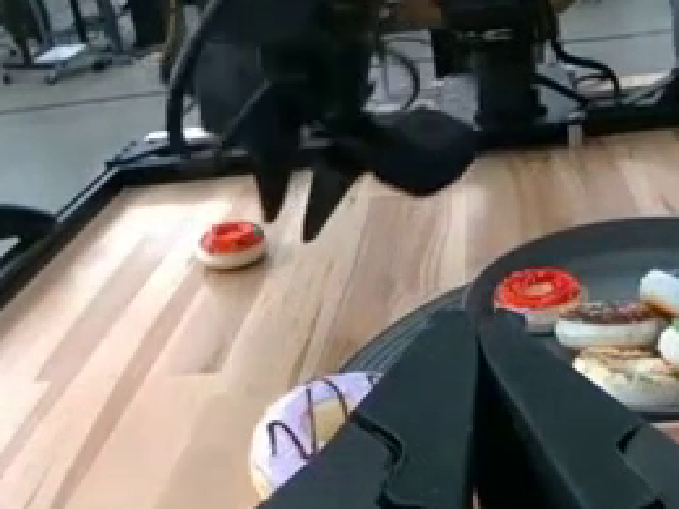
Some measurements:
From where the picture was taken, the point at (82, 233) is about 70.6 centimeters away.
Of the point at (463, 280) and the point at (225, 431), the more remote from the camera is the point at (463, 280).
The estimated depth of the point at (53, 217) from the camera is 68.7 centimeters.
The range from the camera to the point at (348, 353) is 46.9 centimeters.
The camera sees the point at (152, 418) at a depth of 44.4 centimeters.
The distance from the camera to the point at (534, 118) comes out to 72.3 centimeters.
